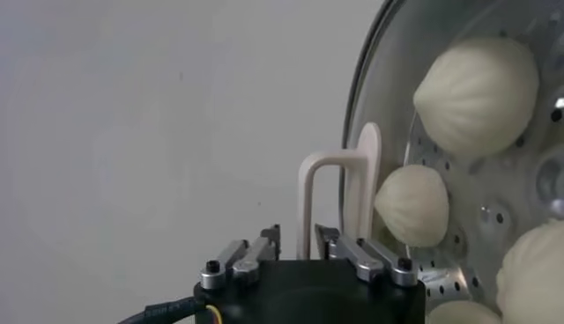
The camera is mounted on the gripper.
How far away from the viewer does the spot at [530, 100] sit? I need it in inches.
From the viewpoint of this photo, the spot at [530, 100] is 6.5 inches away.
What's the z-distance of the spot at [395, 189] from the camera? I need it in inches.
The estimated depth of the spot at [395, 189] from the camera is 10.4 inches.
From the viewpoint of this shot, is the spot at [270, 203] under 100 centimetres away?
yes
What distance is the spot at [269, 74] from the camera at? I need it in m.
From the lens, the spot at [269, 74] is about 0.499 metres away.
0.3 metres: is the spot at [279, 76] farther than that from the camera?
yes
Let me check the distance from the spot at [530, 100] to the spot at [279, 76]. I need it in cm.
The spot at [530, 100] and the spot at [279, 76] sit about 38.5 centimetres from each other.
